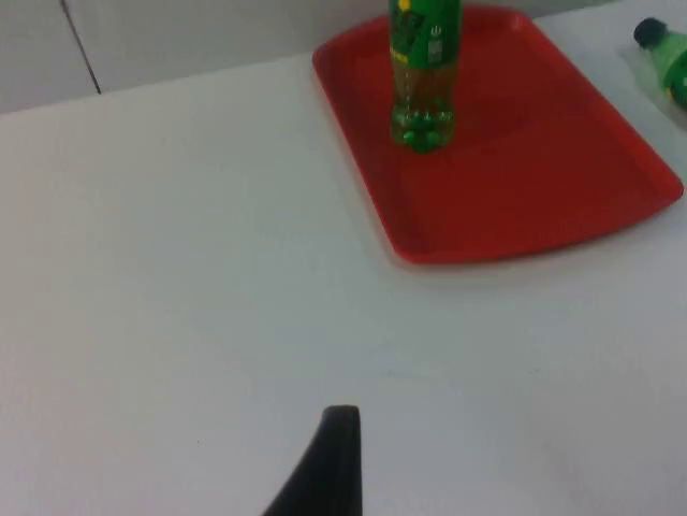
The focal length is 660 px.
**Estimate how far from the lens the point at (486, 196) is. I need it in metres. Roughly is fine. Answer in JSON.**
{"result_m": 0.58}

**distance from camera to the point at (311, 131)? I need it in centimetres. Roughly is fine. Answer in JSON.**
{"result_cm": 66}

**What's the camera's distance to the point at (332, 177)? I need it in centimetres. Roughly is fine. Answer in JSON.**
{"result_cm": 61}

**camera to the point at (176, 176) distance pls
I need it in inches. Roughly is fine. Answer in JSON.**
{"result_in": 25}

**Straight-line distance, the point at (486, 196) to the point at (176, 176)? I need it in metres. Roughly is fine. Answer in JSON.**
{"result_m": 0.29}

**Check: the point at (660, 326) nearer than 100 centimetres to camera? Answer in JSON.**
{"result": true}

